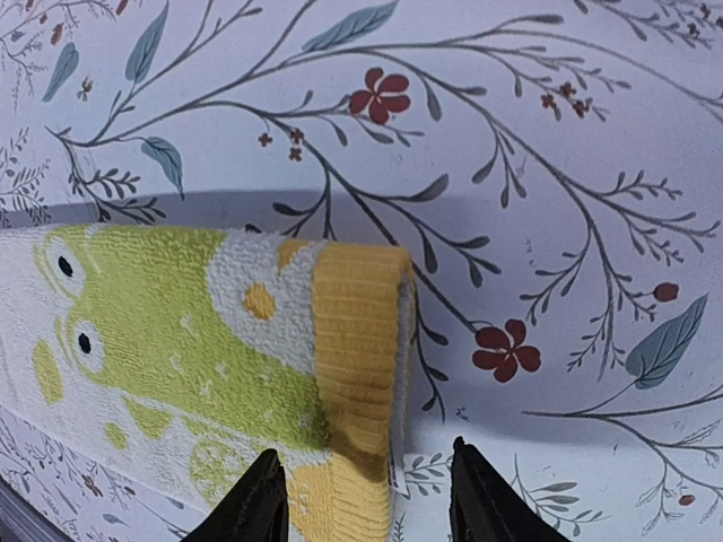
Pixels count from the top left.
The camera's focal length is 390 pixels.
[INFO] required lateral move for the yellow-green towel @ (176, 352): left
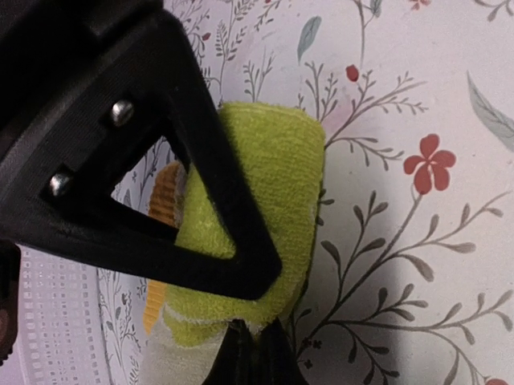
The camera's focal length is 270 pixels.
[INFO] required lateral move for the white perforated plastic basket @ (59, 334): left
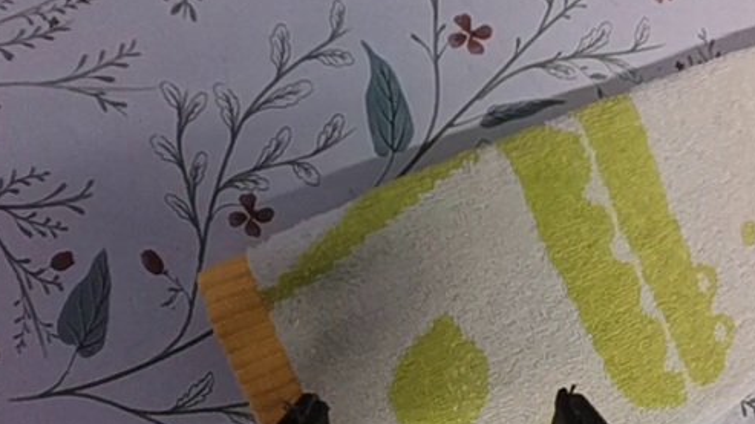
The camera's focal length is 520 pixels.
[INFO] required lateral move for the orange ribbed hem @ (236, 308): left
